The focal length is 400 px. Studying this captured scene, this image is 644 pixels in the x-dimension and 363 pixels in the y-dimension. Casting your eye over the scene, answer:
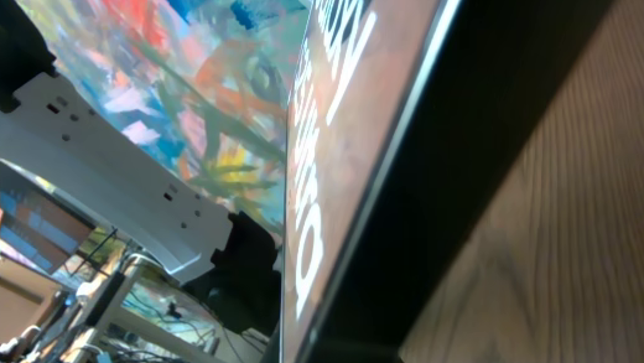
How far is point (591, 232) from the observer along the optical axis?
292mm

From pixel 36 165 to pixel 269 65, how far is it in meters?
0.704

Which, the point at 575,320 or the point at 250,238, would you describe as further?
the point at 250,238

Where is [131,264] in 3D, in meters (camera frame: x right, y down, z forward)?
(-0.715, 0.311, 1.498)

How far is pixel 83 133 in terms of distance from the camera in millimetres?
295

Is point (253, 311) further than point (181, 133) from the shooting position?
No

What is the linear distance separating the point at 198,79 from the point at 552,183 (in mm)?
902

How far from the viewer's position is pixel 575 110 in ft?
1.216

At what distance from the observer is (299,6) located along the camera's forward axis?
796 millimetres

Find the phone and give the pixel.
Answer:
[343, 136]

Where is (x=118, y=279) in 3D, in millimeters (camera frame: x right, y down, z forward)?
(-734, 352, 1434)

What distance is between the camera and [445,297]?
1.164 ft

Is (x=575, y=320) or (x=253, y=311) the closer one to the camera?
(x=575, y=320)

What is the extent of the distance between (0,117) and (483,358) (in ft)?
1.236

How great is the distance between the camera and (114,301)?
4.590 feet

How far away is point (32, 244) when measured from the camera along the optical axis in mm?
2006

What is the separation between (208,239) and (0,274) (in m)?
4.140

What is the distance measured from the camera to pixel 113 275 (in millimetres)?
1452
